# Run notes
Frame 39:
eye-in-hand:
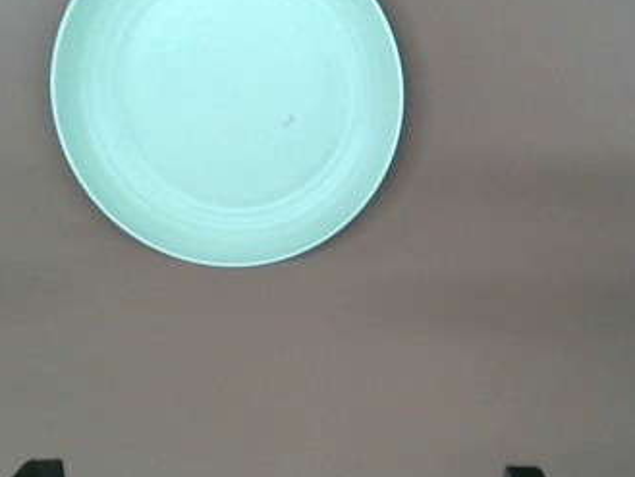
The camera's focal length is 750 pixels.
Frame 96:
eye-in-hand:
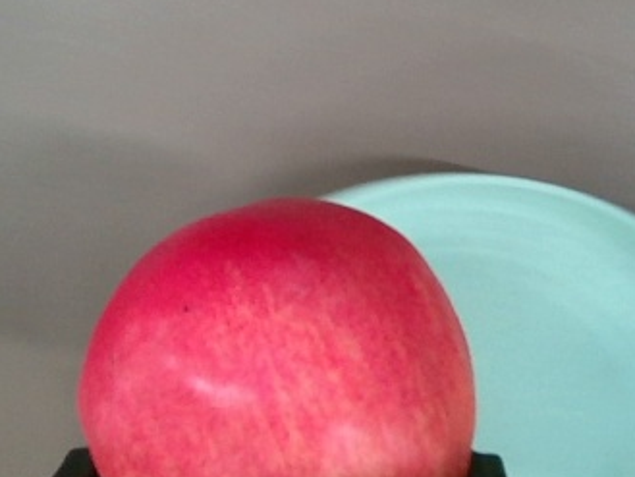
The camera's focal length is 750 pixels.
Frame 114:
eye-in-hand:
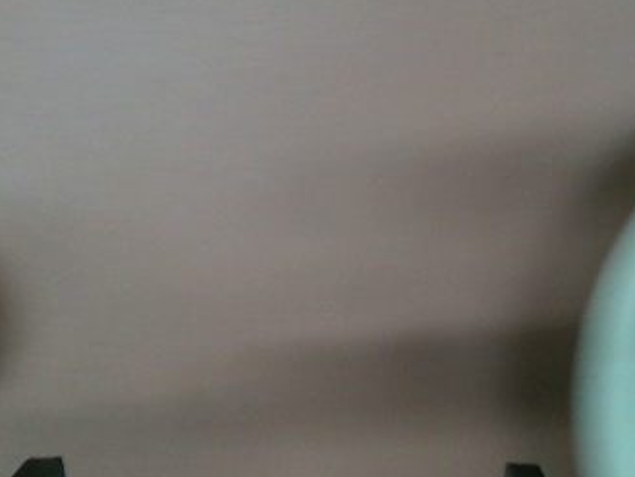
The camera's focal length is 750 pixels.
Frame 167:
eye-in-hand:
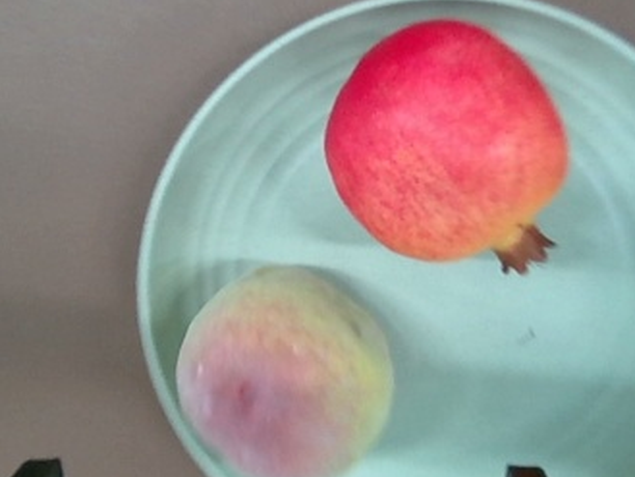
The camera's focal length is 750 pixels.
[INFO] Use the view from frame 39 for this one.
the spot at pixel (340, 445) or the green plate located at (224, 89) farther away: The spot at pixel (340, 445).
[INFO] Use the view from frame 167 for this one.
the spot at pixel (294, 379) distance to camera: 24.2 centimeters.
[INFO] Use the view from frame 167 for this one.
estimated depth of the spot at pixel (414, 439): 31.2 centimeters.
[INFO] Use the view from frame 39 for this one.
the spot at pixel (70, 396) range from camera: 57.4 centimeters.
